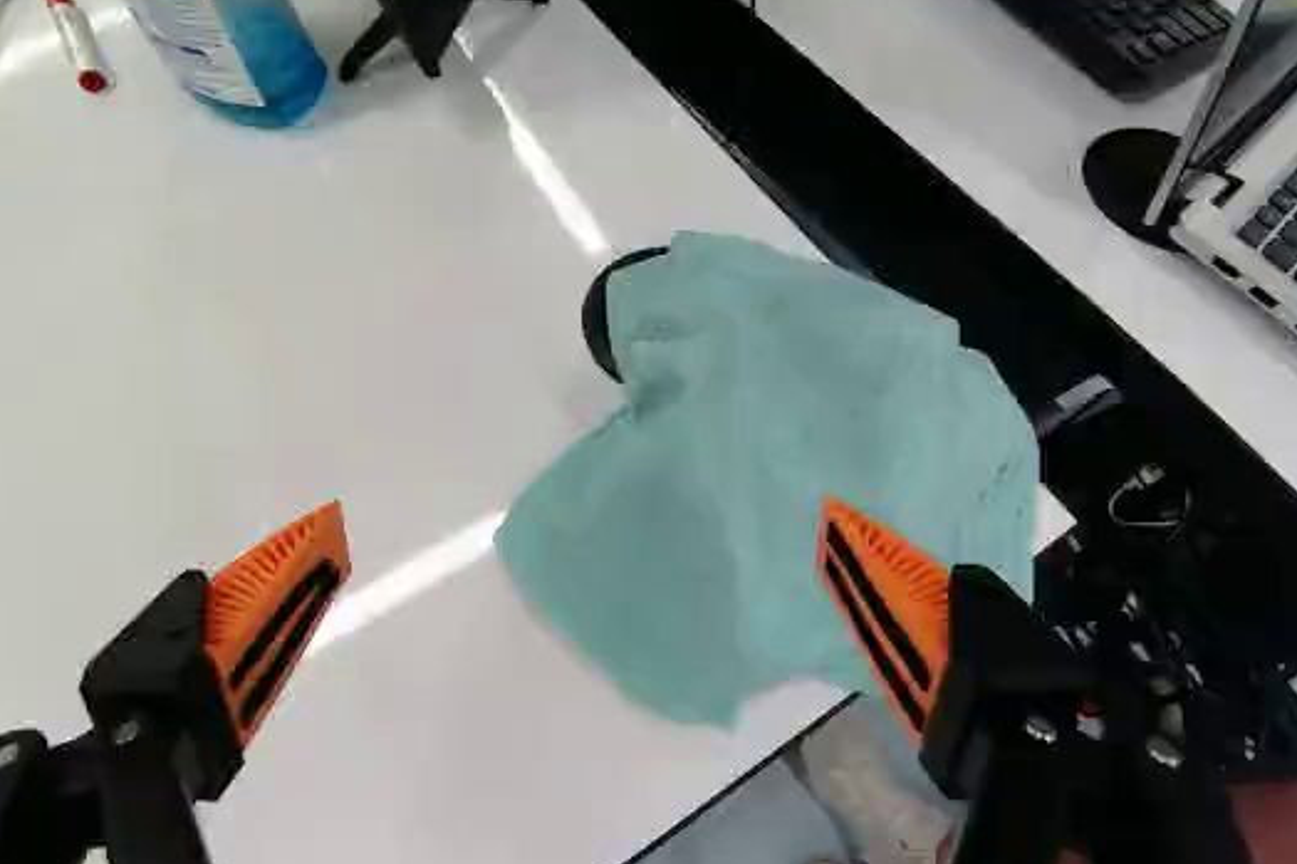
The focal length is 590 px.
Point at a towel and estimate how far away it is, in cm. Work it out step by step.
Pixel: (790, 382)
Opposite edges: (693, 722), (882, 289)
Span in the image = √((882 - 693)² + (722 - 289)²) = 472 px
Actual span ≈ 20.7 cm
Depth = focal length × actual span / span in the image = 590 × 20.7 / 472 = 25.9 cm
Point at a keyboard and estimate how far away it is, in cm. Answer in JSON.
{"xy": [1122, 16], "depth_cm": 35.2}
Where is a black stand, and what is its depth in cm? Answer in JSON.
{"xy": [1127, 159], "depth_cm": 33.6}
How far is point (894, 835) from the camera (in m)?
0.792
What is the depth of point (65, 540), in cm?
27.9
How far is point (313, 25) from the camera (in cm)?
42.4
